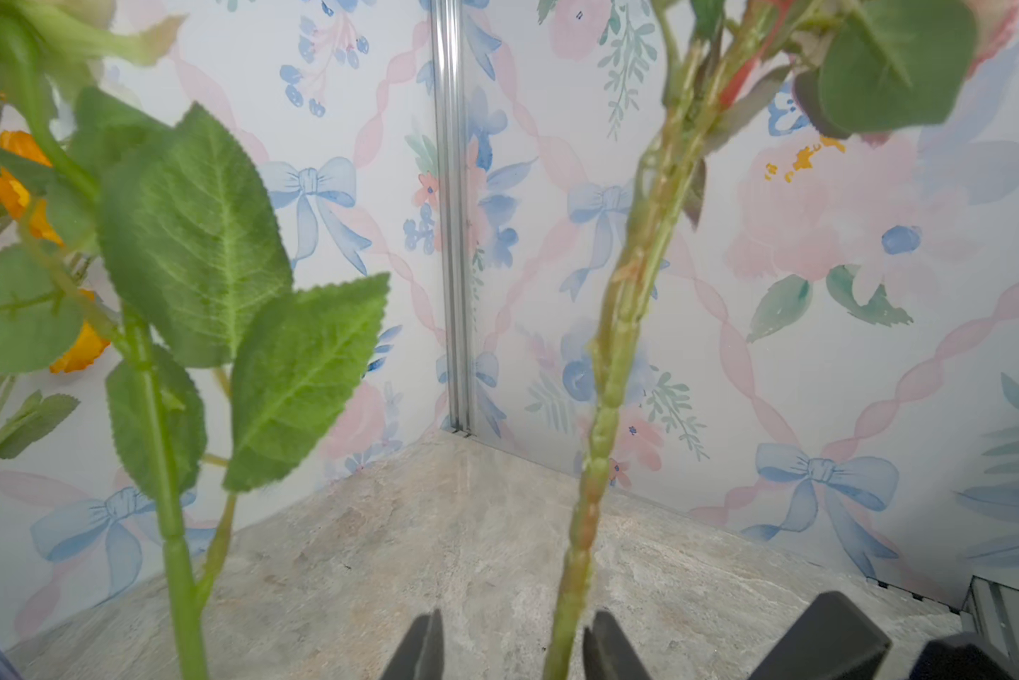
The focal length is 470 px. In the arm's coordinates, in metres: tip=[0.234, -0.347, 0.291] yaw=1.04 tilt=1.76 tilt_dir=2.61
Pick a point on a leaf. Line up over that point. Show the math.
Leaf: pixel (196, 263)
Spot straight below the gripper: below the picture
Error right in the picture ≈ -0.074 m
Error up in the picture ≈ 0.040 m
Picture right, in the arm's axes = (cos(yaw), sin(yaw)) = (cos(1.04), sin(1.04)) = (0.506, 0.862)
Picture up, in the arm's axes = (-sin(yaw), cos(yaw)) = (-0.862, 0.506)
Move = error right × picture right + error up × picture up = -0.074 × (0.506, 0.862) + 0.040 × (-0.862, 0.506) = (-0.072, -0.044) m
New position = tip + move = (0.234, -0.347) + (-0.072, -0.044) = (0.162, -0.391) m
Distance to move = √((-0.072)² + (-0.044)²) = 0.084 m
Lined up before the move (within 0.02 m)? 0.084 ≥ 0.02, so no
